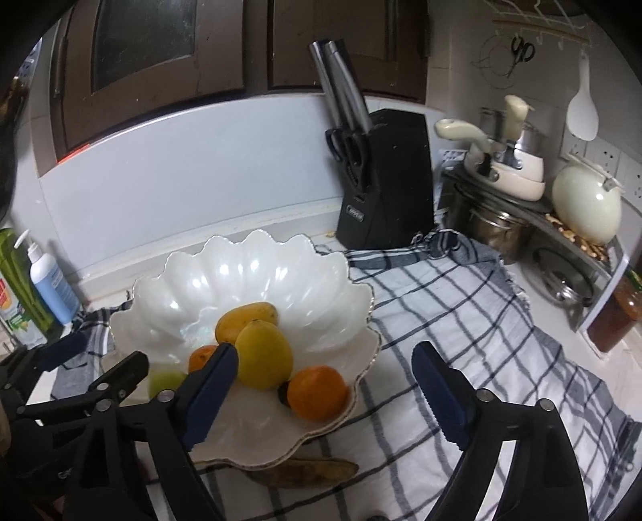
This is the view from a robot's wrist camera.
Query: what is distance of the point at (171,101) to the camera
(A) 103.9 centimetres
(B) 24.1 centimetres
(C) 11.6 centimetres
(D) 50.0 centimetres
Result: B
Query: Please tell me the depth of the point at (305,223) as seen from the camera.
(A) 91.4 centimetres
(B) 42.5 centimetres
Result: B
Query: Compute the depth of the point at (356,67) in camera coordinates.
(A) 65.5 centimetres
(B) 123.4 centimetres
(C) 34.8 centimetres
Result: C
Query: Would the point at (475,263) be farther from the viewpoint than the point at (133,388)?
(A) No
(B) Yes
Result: B
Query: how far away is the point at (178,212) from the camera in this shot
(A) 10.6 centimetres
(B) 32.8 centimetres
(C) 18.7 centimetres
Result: B
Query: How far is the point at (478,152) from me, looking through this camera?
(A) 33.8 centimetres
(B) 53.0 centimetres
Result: A
